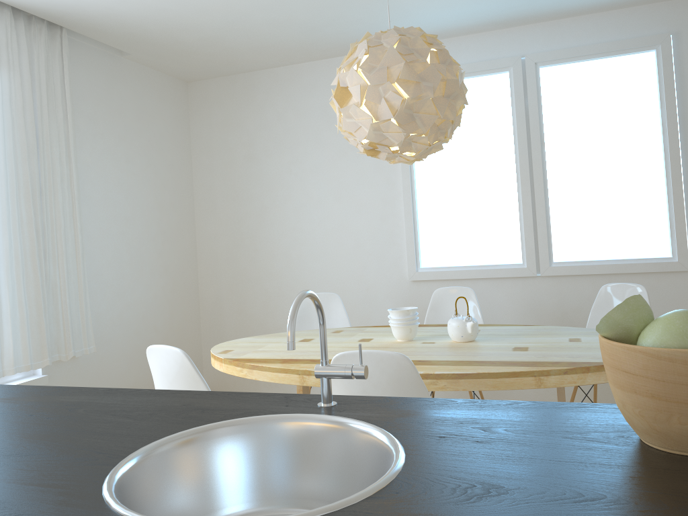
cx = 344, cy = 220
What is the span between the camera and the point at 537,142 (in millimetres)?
4207

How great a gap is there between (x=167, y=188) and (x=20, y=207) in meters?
1.52

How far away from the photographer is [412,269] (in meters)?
4.50

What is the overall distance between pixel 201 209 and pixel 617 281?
334cm

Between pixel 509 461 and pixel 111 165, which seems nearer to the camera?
pixel 509 461

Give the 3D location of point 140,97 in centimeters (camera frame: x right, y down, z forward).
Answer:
(-158, -96, 461)

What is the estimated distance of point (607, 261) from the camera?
4.06 metres

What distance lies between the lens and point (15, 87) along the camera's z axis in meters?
3.44

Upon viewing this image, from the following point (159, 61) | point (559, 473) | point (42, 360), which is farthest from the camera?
point (159, 61)

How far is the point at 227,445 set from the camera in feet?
3.24

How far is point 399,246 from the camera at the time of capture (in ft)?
15.0

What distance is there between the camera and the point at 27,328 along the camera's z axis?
11.0ft

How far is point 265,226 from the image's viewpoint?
196 inches

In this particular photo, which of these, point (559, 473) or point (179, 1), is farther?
point (179, 1)

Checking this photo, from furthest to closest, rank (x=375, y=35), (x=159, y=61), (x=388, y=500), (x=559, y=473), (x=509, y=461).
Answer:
1. (x=159, y=61)
2. (x=375, y=35)
3. (x=509, y=461)
4. (x=559, y=473)
5. (x=388, y=500)

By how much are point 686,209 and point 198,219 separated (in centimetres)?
375

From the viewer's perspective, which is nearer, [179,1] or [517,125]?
[179,1]

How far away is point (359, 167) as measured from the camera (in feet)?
15.4

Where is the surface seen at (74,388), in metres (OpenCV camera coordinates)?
(-0.61, 0.38, 1.34)

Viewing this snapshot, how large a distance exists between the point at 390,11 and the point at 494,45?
945 mm

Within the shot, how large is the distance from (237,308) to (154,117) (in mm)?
1710

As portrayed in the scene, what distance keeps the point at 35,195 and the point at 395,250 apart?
8.20 ft

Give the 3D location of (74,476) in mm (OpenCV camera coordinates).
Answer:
(-365, 347, 805)
